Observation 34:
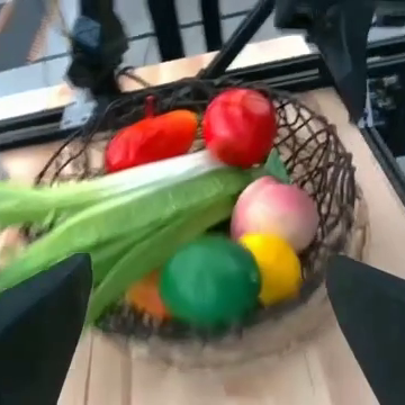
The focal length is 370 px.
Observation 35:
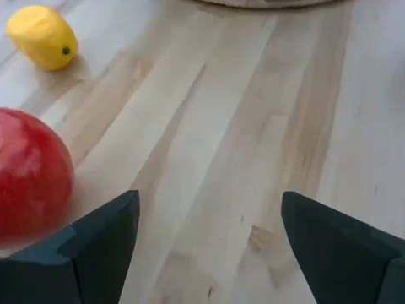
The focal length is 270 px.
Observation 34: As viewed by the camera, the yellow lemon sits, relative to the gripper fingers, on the right.
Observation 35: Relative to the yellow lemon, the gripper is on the right.
